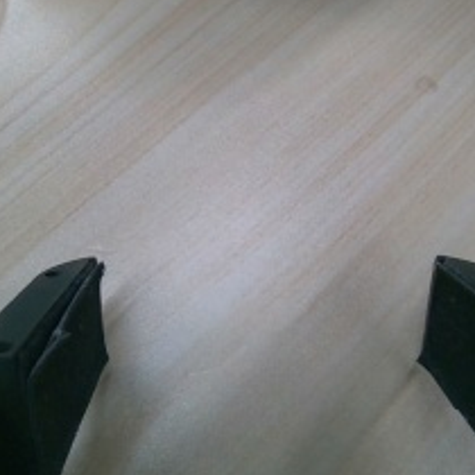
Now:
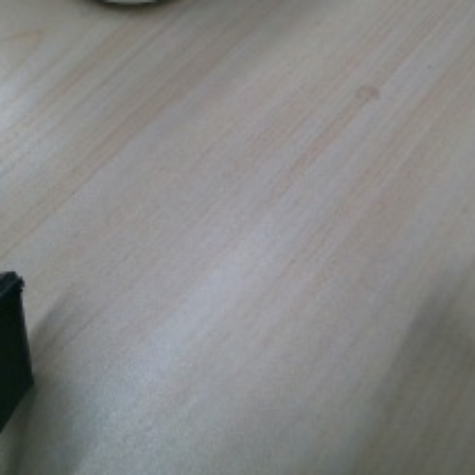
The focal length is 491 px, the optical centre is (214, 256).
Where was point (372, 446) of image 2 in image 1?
[392, 403]
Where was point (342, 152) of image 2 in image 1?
[396, 140]
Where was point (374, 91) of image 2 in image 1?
[432, 83]
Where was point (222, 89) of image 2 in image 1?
[290, 65]
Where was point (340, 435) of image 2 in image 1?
[366, 391]
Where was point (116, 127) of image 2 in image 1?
[189, 92]
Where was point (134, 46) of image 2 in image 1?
[210, 12]
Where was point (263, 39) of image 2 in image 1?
[333, 18]
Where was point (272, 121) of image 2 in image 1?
[334, 102]
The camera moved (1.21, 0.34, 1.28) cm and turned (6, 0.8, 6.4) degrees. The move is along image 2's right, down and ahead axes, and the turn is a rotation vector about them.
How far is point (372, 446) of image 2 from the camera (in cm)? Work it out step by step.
In image 1: (392, 403)
Lens distortion: small
Corrected for the turn = (392, 403) rotated by (-6, -0.8, -6.4) degrees = (409, 439)
Shift in x = 409 − 372 = 37 px
Pixels from centre = 409 − 214 = 195 px
Depth = (focal length × move right − pixels from centre × move ahead) / shift = (491 × 1.21 − 195 × 1.28) / 37 = (594.11 − 249.6) / 37 = 344.51 / 37 = 9.3 cm
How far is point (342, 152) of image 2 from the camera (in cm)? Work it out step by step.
In image 1: (396, 140)
Lens distortion: small
Corrected for the turn = (396, 140) rotated by (-6, -0.8, -6.4) degrees = (374, 175)
Shift in x = 374 − 342 = 32 px
Pixels from centre = 374 − 214 = 160 px
Depth = (focal length × move right − pixels from centre × move ahead) / shift = (491 × 1.21 − 160 × 1.28) / 32 = (594.11 − 204.8) / 32 = 389.31 / 32 = 12.2 cm
